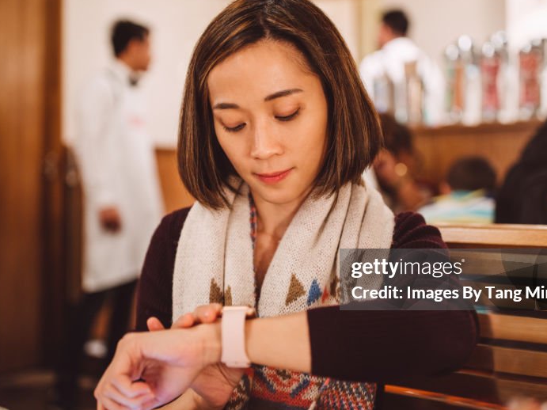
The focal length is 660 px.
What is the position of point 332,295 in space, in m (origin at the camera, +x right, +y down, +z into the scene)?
(0.09, 0.14, 1.05)

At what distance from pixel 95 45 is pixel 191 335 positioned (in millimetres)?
3615

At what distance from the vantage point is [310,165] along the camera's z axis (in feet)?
3.37

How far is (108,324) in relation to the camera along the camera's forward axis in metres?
3.29

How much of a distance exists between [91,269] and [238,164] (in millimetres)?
2253

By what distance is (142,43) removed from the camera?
3.22 meters

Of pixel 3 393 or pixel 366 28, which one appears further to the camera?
pixel 366 28

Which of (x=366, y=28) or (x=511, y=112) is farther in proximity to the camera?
(x=366, y=28)

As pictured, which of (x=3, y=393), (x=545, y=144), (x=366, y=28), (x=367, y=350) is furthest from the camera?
(x=366, y=28)

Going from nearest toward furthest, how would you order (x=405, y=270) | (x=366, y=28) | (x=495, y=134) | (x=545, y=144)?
(x=405, y=270) → (x=545, y=144) → (x=495, y=134) → (x=366, y=28)

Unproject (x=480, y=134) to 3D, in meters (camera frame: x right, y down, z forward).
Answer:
(0.89, -0.31, 2.86)

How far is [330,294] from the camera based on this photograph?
1.05 metres

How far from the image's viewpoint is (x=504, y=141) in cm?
280

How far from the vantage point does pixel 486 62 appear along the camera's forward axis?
2868 millimetres

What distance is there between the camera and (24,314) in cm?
380

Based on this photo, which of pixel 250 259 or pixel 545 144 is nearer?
pixel 250 259

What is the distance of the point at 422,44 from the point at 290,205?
395 cm

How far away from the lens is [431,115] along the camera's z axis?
10.5 ft

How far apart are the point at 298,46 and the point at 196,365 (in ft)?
1.58

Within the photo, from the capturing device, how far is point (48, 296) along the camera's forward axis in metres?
3.91

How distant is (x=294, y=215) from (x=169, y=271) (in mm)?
242

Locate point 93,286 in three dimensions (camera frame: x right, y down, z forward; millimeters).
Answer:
(-827, 377, 3037)

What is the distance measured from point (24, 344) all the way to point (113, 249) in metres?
1.13
